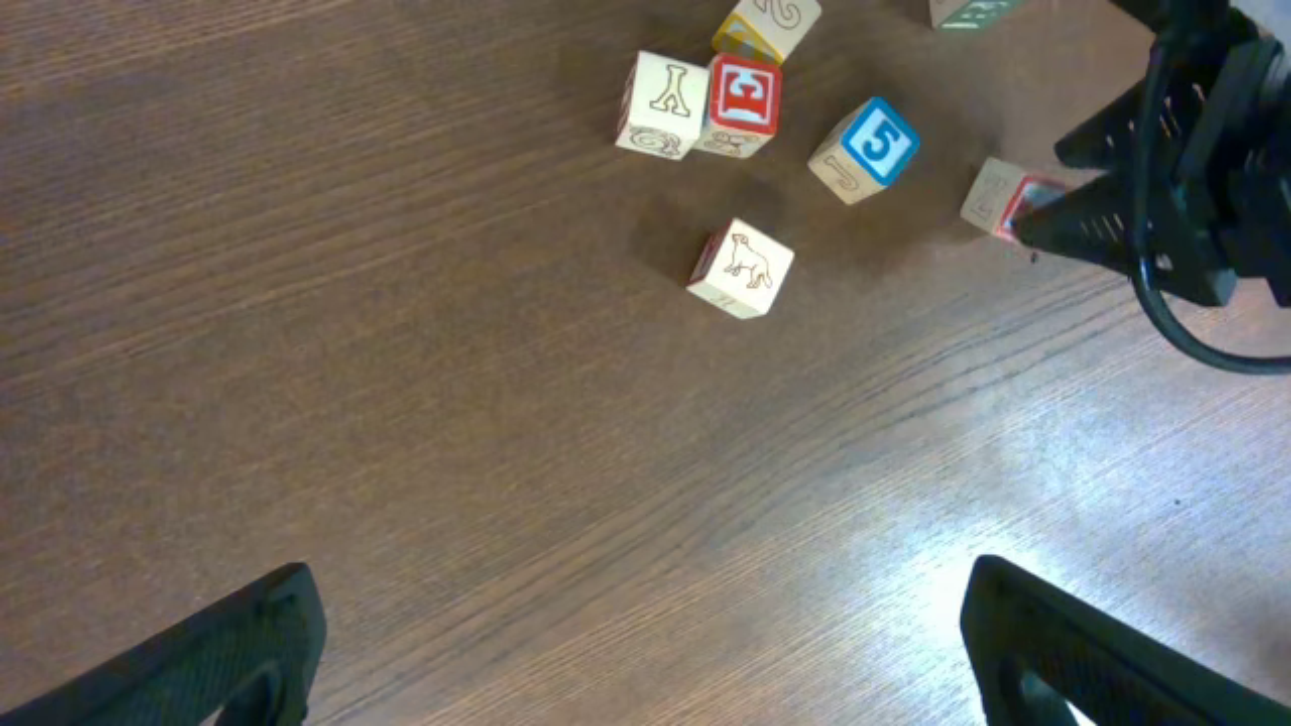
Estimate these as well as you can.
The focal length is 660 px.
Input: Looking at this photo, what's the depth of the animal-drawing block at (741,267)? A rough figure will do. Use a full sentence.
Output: The distance between the lens and the animal-drawing block at (741,267) is 27 cm.
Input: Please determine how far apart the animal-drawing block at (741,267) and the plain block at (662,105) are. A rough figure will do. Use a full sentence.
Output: The distance separating the animal-drawing block at (741,267) and the plain block at (662,105) is roughly 7 cm.
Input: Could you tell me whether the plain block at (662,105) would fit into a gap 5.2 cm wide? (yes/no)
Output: Yes.
